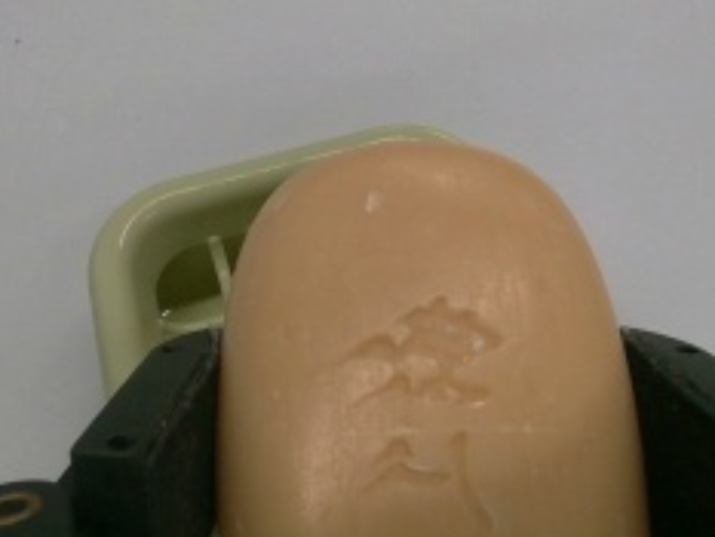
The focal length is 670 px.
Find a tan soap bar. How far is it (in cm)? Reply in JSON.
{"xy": [434, 517], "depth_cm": 7.2}
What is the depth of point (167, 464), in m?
0.071
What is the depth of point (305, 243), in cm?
8.7
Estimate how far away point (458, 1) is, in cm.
20.4
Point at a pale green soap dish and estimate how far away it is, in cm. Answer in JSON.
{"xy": [170, 237], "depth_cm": 14.0}
